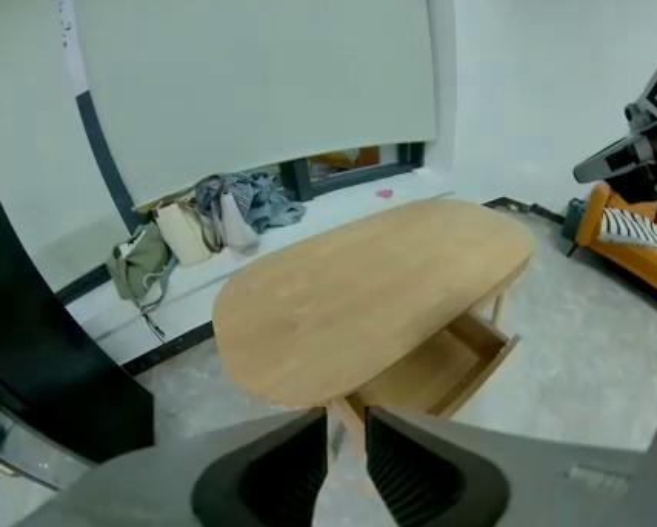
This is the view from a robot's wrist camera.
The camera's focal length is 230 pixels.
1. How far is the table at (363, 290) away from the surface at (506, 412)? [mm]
About 682 millimetres.
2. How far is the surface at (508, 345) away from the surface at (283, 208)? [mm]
About 930 millimetres.
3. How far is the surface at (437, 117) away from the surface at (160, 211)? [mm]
About 1559 millimetres.
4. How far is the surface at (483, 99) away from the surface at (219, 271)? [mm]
About 1840 millimetres.
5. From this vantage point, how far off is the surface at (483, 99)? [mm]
1186 millimetres from the camera.
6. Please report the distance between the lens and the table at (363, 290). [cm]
I'd estimate 50.1 centimetres.
